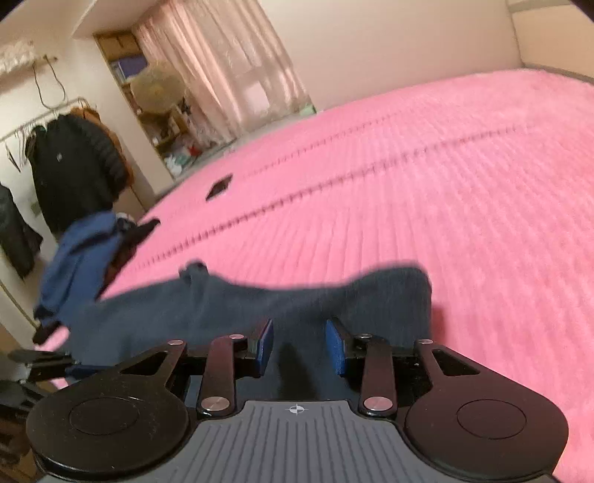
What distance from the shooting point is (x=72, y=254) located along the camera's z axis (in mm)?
600

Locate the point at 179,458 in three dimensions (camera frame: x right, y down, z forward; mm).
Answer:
(-22, 39, 39)

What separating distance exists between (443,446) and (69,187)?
1.505 meters

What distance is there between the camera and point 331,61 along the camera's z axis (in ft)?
3.439

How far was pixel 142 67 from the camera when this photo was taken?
1638mm

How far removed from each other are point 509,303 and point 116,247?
0.827 m

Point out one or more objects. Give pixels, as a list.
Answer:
- dark phone [219,187]
- garment [230,308]

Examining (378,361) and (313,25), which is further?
(313,25)

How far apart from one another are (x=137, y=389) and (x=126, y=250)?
0.774 m

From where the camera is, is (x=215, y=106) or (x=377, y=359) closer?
(x=377, y=359)

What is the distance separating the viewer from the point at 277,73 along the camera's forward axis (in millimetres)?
1620

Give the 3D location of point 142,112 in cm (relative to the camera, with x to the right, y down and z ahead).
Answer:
(-113.2, -105.0, 163.5)

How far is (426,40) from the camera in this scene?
0.840m

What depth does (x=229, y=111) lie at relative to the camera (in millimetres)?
1868

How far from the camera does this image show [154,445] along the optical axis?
0.040 metres

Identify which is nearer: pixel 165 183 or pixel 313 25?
pixel 313 25

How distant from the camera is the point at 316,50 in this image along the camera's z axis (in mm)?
1030

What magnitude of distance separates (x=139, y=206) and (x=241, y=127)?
94.6cm
